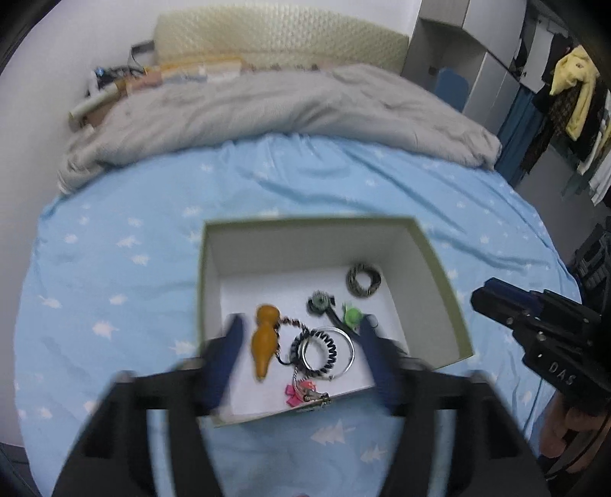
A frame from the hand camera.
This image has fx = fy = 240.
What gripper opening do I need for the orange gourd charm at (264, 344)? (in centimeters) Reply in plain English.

To grasp the orange gourd charm at (264, 344), the gripper must open about 2.9cm.

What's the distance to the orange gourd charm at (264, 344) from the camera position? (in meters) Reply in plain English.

The estimated depth of the orange gourd charm at (264, 344) from the camera is 0.241m.

